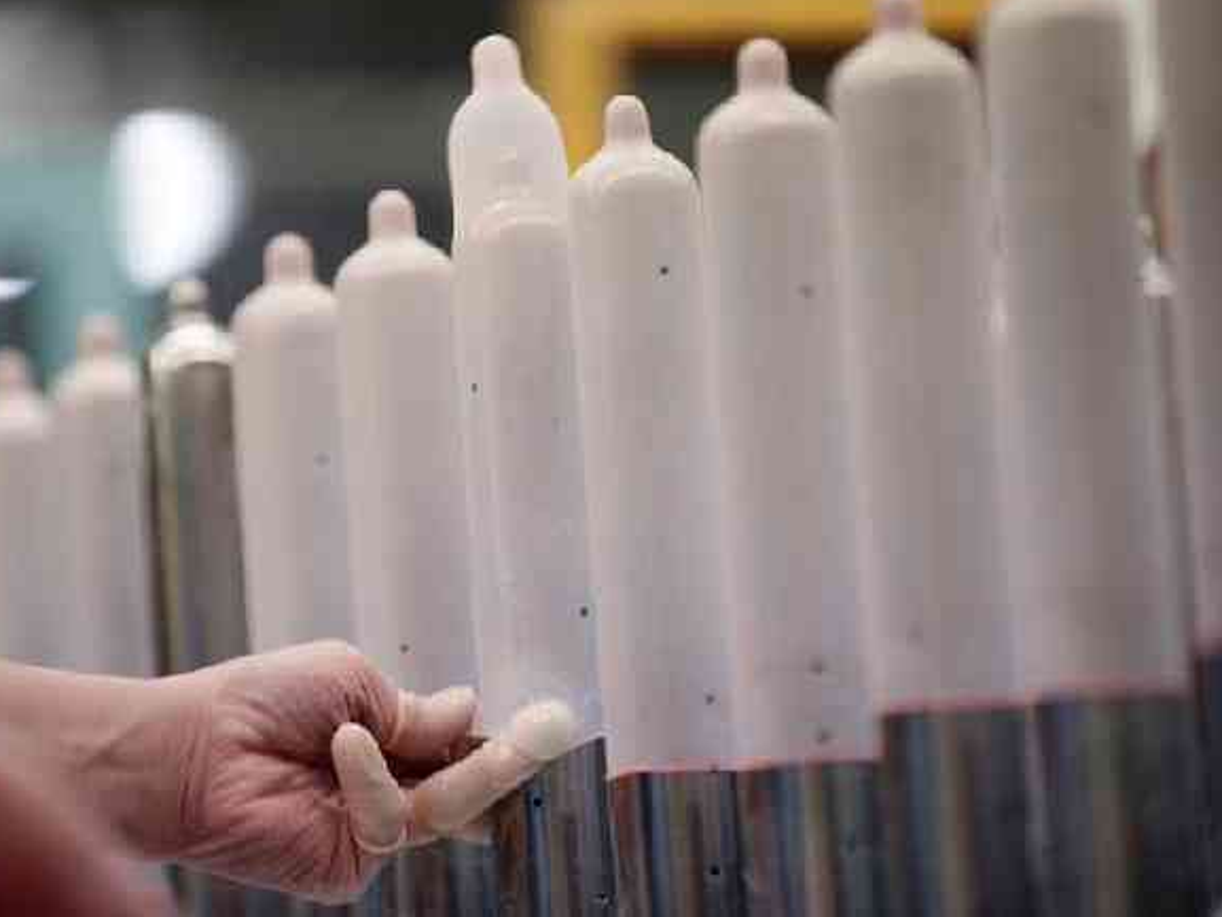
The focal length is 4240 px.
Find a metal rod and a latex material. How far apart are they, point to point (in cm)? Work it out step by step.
Metal rod: pixel (198, 486), depth ≈ 144.5 cm
Latex material: pixel (782, 420), depth ≈ 117.8 cm
Gap in the image plane ≈ 18.3 cm
Depth gap = 144.5 - 117.8 = 26.7 cm
Straight-line distance = √(gap in the image plane² + depth gap²) = √(18.3² + 26.7²) = 32.4 cm
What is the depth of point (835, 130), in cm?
117.3
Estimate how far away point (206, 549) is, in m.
1.440
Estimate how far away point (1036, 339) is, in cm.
112.0
